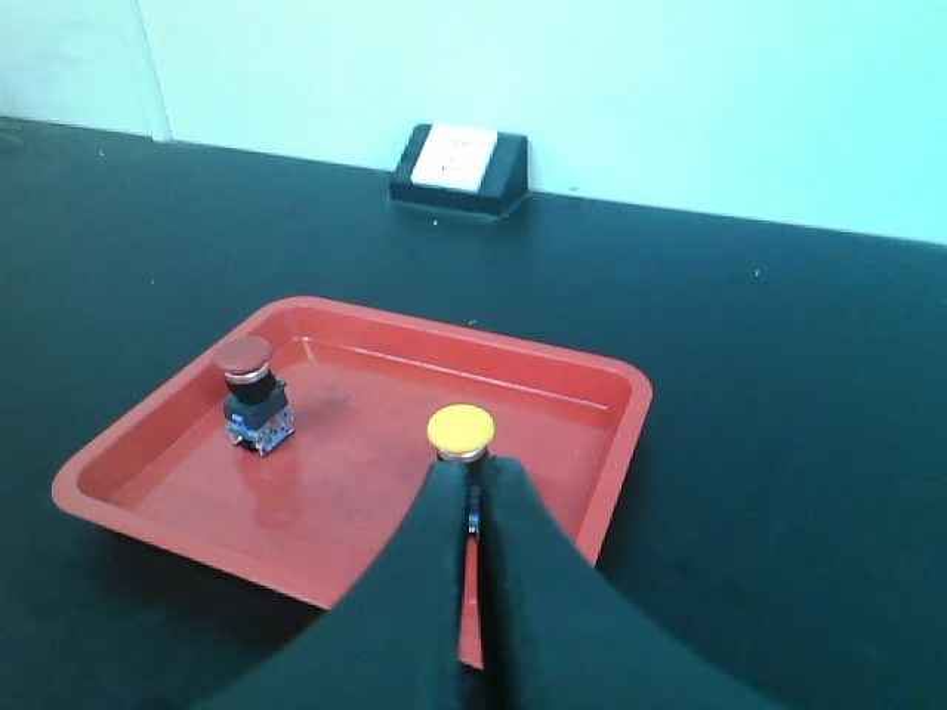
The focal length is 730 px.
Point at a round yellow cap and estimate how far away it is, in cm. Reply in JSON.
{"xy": [462, 429], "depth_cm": 41.4}
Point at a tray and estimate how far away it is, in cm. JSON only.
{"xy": [293, 521], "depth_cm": 45.8}
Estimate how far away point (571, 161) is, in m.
0.867
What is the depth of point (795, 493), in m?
0.473
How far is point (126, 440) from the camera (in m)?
0.491
